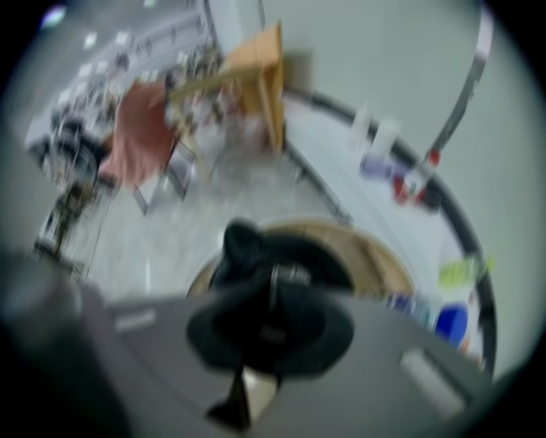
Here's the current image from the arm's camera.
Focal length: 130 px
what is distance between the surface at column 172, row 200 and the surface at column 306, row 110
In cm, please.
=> Roughly 134.2 cm.
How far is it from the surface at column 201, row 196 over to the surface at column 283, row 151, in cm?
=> Roughly 81.1 cm.
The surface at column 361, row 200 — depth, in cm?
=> Roughly 51.7 cm.
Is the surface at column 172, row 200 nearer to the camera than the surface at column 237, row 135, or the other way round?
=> The surface at column 172, row 200.
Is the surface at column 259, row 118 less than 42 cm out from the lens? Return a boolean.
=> False
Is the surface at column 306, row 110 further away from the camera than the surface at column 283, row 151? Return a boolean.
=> False
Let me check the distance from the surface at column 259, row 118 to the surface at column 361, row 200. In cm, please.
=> Roughly 92.5 cm.
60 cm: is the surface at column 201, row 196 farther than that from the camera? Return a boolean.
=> True
